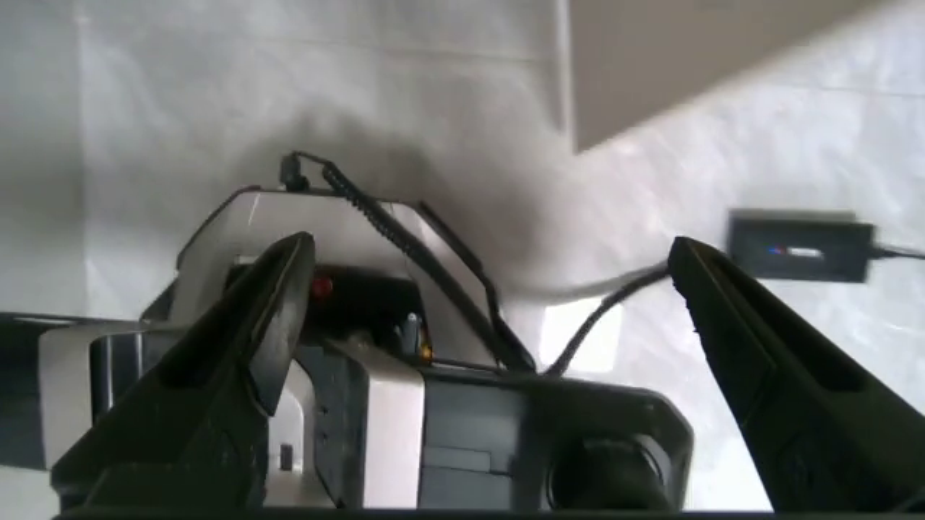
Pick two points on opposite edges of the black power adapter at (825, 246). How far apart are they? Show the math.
Physical span ≈ 11.3 cm
Edges: (823, 281), (827, 215)
Span in the image = sqrt((827 - 823)^2 + (281 - 215)^2) = 66 px
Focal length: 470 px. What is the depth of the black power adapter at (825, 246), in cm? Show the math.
Distance = focal length * physical span / span in the image = 470 * 11.3 / 66 = 80.5 cm
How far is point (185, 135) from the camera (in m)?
0.829
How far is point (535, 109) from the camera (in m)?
0.763
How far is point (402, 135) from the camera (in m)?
0.792
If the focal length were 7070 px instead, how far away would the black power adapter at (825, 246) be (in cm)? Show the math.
Distance = focal length * physical span / span in the image = 7070 * 11.3 / 66 = 1210.5 cm
